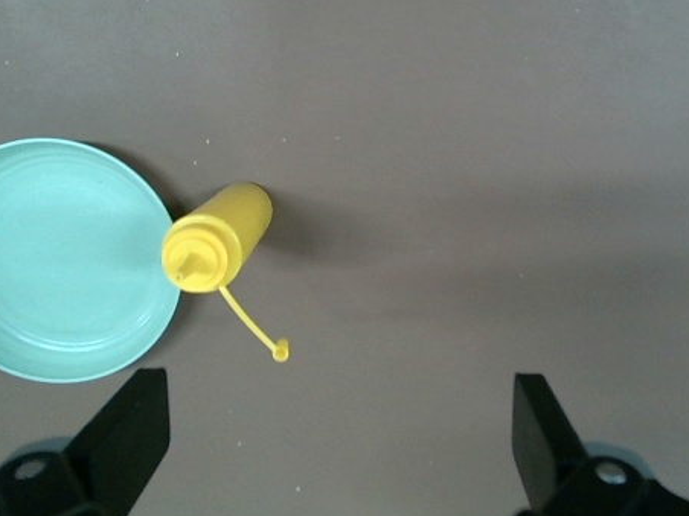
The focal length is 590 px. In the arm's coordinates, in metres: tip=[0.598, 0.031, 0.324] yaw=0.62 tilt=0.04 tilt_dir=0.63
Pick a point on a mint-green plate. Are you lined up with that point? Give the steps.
Mint-green plate: pixel (43, 233)
Where the gripper would land: (352, 199)
Error right in the image ≈ -0.250 m
Error up in the image ≈ -0.023 m
Image right, in the arm's axes = (cos(yaw), sin(yaw)) = (cos(0.62), sin(0.62)) = (0.814, 0.581)
Image up, in the arm's axes = (-sin(yaw), cos(yaw)) = (-0.581, 0.814)
Move = error right * image right + error up * image up = -0.250 * (0.814, 0.581) + (-0.023) * (-0.581, 0.814) = (-0.190, -0.164) m
New position = tip + move = (0.598, 0.031) + (-0.190, -0.164) = (0.408, -0.133) m
Distance to move = sqrt((-0.190)^2 + (-0.164)^2) = 0.251 m
Lined up (within 0.02 m)? 0.251 >= 0.02, so no
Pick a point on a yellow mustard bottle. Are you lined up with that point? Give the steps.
Yellow mustard bottle: pixel (206, 245)
Where the gripper would land: (352, 199)
Error right in the image ≈ -0.082 m
Error up in the image ≈ -0.002 m
Image right, in the arm's axes = (cos(yaw), sin(yaw)) = (cos(0.62), sin(0.62)) = (0.814, 0.581)
Image up, in the arm's axes = (-sin(yaw), cos(yaw)) = (-0.581, 0.814)
Move = error right * image right + error up * image up = -0.082 * (0.814, 0.581) + (-0.002) * (-0.581, 0.814) = (-0.066, -0.049) m
New position = tip + move = (0.598, 0.031) + (-0.066, -0.049) = (0.532, -0.018) m
Distance to move = sqrt((-0.066)^2 + (-0.049)^2) = 0.082 m
Lined up (within 0.02 m)? 0.082 >= 0.02, so no
